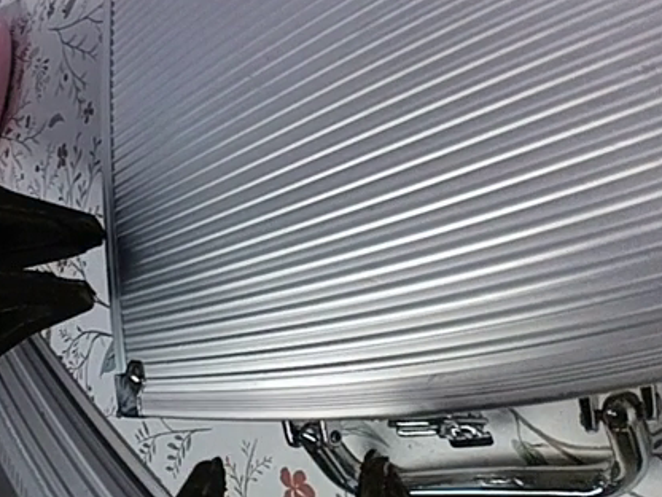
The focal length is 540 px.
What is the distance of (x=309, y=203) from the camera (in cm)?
12.5

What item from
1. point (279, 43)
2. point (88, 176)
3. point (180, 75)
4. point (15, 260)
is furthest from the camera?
point (88, 176)

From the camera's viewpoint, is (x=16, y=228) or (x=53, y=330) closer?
(x=16, y=228)

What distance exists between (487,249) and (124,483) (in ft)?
0.904

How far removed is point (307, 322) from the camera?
0.401ft

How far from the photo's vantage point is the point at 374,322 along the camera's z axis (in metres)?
0.112

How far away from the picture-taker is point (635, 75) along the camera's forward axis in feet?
0.262

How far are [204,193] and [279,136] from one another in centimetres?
3.0

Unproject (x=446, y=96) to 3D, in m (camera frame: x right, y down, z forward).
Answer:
(0.023, -0.030, 0.103)

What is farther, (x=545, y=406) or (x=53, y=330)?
(x=53, y=330)

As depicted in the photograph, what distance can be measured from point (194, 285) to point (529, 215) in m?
0.093

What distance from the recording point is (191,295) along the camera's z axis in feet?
0.488

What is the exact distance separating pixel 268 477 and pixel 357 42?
0.174 m

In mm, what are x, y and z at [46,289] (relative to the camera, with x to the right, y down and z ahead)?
(-90, 14, 157)

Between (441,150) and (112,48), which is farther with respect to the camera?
(112,48)

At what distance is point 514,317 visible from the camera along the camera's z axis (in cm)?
9.4

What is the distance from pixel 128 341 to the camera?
0.169 metres

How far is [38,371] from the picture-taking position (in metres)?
0.366

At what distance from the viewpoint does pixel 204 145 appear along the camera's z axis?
0.149m

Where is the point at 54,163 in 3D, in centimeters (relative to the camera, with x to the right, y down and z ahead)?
(-20.4, -6.1, 36.2)

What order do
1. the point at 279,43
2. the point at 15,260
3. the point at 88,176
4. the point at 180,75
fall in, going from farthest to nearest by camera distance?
the point at 88,176 > the point at 15,260 > the point at 180,75 > the point at 279,43

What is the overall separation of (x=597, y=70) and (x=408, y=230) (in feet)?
0.157
